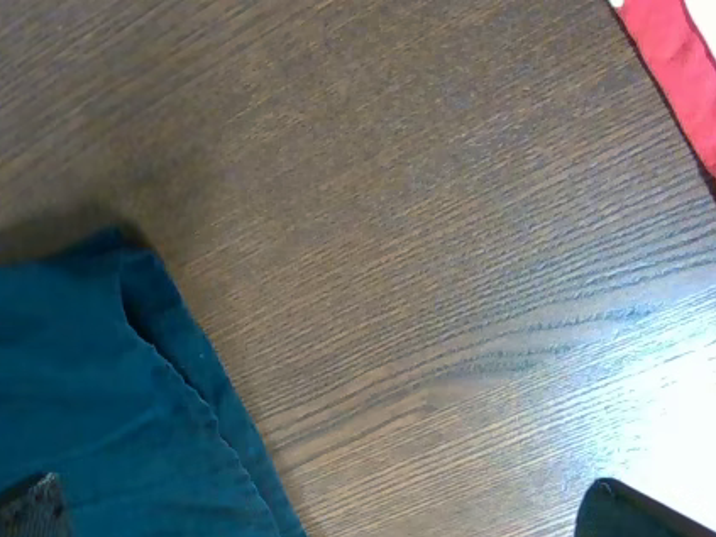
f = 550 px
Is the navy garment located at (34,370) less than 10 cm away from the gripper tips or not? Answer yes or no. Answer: No.
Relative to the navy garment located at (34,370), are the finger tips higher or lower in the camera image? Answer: Lower.
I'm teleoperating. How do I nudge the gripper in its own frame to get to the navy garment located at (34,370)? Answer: Left 13.9 cm, down 6.7 cm, forward 15.3 cm.
